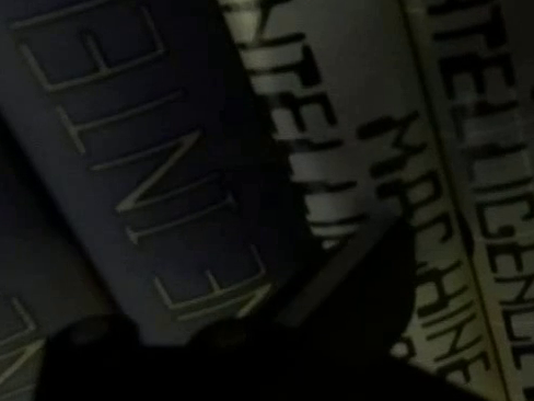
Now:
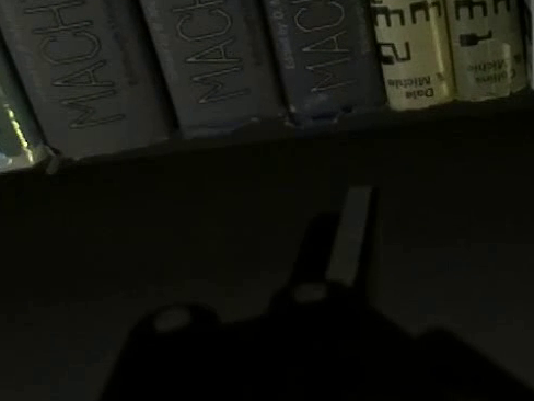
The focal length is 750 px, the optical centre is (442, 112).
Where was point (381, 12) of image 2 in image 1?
hidden
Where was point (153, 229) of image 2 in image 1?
out of view
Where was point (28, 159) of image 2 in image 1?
out of view
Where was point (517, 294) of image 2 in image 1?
out of view
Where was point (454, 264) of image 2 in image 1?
out of view
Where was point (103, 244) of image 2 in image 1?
out of view
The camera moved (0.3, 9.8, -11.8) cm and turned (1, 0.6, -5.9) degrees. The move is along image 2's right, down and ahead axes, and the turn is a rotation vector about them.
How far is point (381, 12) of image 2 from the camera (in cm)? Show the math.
Match in image 1: hidden, so can't triangulate
Depth by eye ≈ 28.0 cm
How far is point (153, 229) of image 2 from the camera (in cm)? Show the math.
Match in image 1: out of view, so can't triangulate
Depth by eye ≈ 40.4 cm
